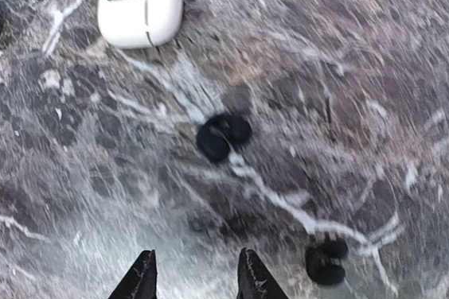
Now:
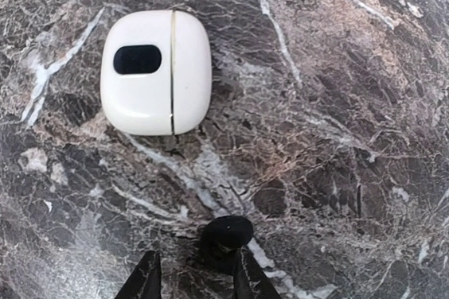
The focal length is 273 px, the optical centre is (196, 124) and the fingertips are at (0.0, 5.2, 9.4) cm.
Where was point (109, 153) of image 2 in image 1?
[107, 67]
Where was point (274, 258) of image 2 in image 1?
[243, 156]
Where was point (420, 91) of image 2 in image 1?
[396, 17]
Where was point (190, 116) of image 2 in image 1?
[162, 27]
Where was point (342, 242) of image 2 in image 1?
[314, 149]
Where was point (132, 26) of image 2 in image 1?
out of view
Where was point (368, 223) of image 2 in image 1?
[342, 133]
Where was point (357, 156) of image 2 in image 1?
[325, 68]
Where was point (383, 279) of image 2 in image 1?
[365, 198]
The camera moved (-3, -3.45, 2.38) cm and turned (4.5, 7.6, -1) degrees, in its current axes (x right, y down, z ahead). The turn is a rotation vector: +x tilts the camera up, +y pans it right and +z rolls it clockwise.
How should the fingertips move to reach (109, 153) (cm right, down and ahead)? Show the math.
Same point in image 1: (107, 67)
Lens distortion: small
Without the rotation = (107, 67) rotated by (-4.5, -7.6, 1) degrees = (67, 85)
Disparity in y = 85 - 153 = -68 px
Pixels from centre = 85 - 124 = -39 px
Depth = (focal length · move down - pixels from centre · move ahead) / disparity = (273 · (-3.45) - (-39) · 2.38) / (-68) = (-941.85 - (-92.82)) / (-68) = -849.03 / (-68) = 12.5 cm
Right of the camera = (x - centre x) · depth / focal length = (109 - 196) · 12.5 / 273 = -4.0 cm
Down from the camera = (y - centre y) · depth / focal length = (153 - 124) · 12.5 / 273 = 1.3 cm
From the fingertips = (right, down, depth) - fingertips = (-4.0, 1.3, 12.5) - (0.0, 5.2, 9.4) = (-4.0, -3.9, 3.1) cm
Is that point where the fingertips would close? no
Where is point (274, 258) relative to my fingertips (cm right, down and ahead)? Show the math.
Same point in image 1: (243, 156)
Lens distortion: too large to triangulate
Depth by eye ≈ 11.1 cm
Right of the camera ≈ 3.6 cm
Down from the camera ≈ 6.1 cm
From the fingertips = (right, down, depth) - fingertips = (3.6, 6.1, 11.1) - (0.0, 5.2, 9.4) = (3.6, 0.9, 1.7) cm
Is that point where the fingertips would close? maybe
